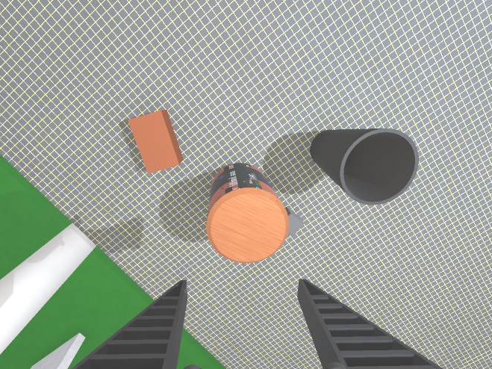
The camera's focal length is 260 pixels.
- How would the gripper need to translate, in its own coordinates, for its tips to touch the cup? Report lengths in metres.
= right 0.145, up 0.025, forward 0.165
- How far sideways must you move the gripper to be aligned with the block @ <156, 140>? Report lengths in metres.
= left 0.080
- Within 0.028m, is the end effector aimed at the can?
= Yes
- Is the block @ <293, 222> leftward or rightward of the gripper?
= right
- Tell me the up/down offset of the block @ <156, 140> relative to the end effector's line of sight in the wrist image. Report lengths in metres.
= up 0.046
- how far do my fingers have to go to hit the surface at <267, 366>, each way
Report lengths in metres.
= right 0.064, down 0.324, forward 0.211
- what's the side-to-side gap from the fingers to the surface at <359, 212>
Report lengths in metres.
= right 0.173
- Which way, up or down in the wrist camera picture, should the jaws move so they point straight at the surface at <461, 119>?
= up
